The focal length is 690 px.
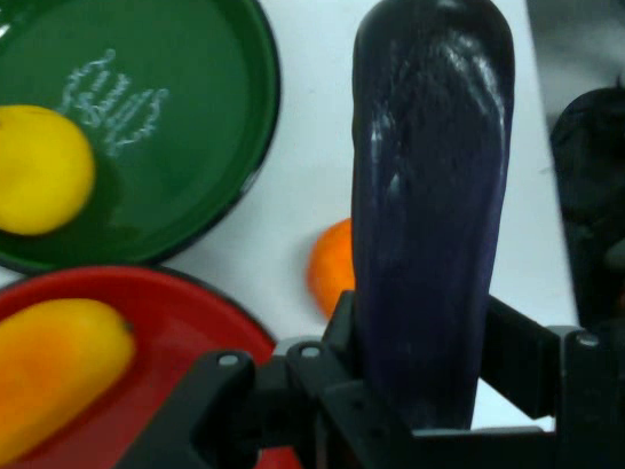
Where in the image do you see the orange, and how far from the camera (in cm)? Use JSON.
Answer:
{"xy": [331, 266], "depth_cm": 34.7}

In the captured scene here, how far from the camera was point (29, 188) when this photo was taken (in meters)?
0.332

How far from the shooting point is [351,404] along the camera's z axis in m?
0.119

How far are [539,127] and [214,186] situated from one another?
190 millimetres

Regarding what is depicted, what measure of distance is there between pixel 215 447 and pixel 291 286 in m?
0.254

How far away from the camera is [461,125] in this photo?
136 millimetres

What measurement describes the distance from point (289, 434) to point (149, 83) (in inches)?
11.27

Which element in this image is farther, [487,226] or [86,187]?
[86,187]

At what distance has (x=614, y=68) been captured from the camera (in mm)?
988

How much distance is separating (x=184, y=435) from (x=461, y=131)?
0.253 feet

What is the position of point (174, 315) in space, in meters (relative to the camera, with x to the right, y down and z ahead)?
(-0.075, 0.044, 0.375)

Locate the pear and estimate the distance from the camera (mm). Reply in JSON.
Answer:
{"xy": [13, 169], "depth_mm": 325}

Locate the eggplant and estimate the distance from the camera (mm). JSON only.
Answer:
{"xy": [427, 184], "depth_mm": 142}

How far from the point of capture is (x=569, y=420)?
11.3 cm

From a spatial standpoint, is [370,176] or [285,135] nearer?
[370,176]

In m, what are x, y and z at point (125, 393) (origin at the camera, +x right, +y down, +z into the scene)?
(-0.103, 0.088, 0.381)

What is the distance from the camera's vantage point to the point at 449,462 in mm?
113

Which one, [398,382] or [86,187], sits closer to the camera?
[398,382]

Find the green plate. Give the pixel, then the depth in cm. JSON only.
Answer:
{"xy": [196, 80], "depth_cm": 38.9}

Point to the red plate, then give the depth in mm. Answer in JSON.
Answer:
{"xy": [179, 310], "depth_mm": 371}

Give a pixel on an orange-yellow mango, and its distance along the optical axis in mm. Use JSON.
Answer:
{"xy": [18, 384], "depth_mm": 346}

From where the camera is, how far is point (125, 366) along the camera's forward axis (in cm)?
37.1

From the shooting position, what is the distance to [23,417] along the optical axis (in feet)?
1.138
